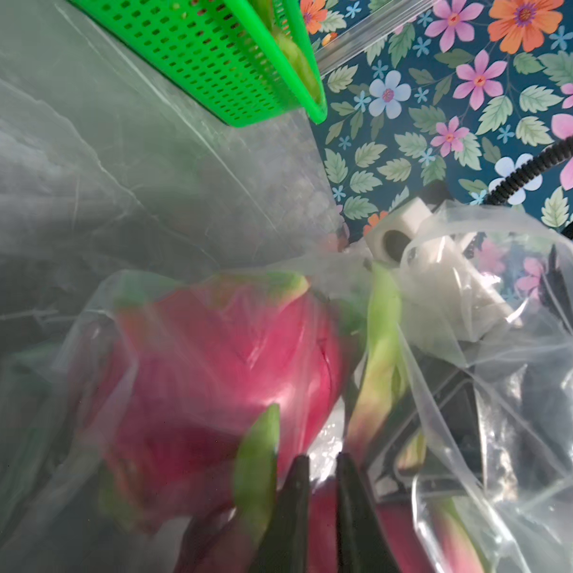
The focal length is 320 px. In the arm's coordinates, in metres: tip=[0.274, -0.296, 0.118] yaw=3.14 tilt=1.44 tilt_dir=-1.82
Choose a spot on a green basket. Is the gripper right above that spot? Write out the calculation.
Green basket: at (206, 42)
Spot straight below the gripper: (93, 521)
Error right in the picture ≈ -0.100 m, after correcting for the viewing angle (in raw pixels, the point is right of the landing spot)
Error up in the picture ≈ 0.251 m
Picture right, in the arm's axes = (cos(yaw), sin(yaw)) = (cos(3.14), sin(3.14)) = (-1.000, 0.002)
Picture up, in the arm's axes = (-sin(yaw), cos(yaw)) = (-0.002, -1.000)
Move = error right · picture right + error up · picture up = -0.100 · (-1.000, 0.002) + 0.251 · (-0.002, -1.000) = (0.099, -0.251) m
Target = tip + move = (0.274, -0.296) + (0.099, -0.251) = (0.373, -0.547) m
Distance to move = √(0.099² + (-0.251)²) = 0.270 m
Lined up (within 0.02 m)? 0.270 ≥ 0.02, so no
